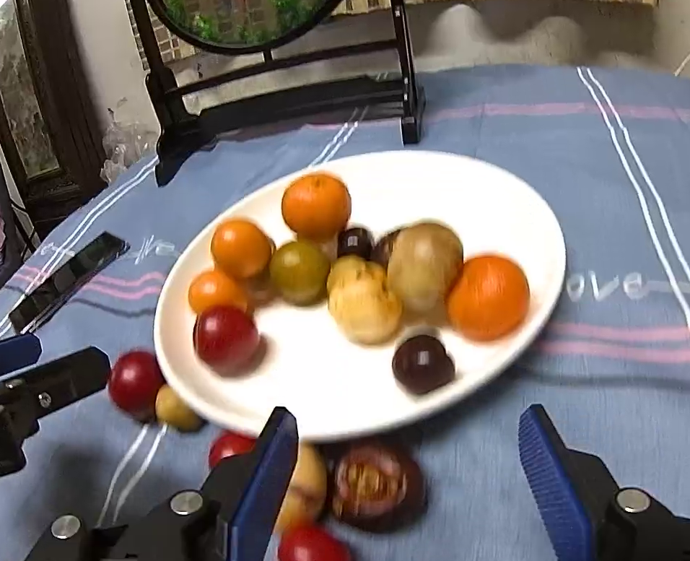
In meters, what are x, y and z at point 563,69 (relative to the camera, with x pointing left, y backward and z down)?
(-0.292, -0.516, -0.301)

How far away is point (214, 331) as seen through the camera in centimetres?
22.8

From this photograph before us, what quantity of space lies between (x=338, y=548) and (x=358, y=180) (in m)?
0.278

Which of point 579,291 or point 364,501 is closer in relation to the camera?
point 364,501

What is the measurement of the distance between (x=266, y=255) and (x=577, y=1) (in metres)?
1.022

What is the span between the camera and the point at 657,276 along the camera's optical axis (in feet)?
0.705

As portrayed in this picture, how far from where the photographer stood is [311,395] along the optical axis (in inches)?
8.80

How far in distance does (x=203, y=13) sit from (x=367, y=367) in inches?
19.67

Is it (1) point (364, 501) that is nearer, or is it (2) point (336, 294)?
(1) point (364, 501)

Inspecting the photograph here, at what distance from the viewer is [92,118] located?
55.61 inches

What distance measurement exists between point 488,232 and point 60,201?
70.39 inches

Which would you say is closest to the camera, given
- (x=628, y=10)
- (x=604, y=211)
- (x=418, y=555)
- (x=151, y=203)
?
(x=418, y=555)

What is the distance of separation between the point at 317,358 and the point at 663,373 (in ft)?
0.597

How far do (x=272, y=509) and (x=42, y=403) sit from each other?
105 millimetres

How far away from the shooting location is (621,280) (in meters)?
0.223

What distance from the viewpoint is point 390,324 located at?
8.85 inches

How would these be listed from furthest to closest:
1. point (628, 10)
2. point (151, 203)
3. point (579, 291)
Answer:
point (628, 10)
point (151, 203)
point (579, 291)

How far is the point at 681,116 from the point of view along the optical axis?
35.1cm

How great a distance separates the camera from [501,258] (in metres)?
0.207

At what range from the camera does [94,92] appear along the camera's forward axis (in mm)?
1417

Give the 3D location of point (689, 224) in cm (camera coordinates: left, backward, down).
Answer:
(-23.3, -23.6, -4.2)

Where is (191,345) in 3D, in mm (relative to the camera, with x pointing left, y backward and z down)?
(95, -259, 38)
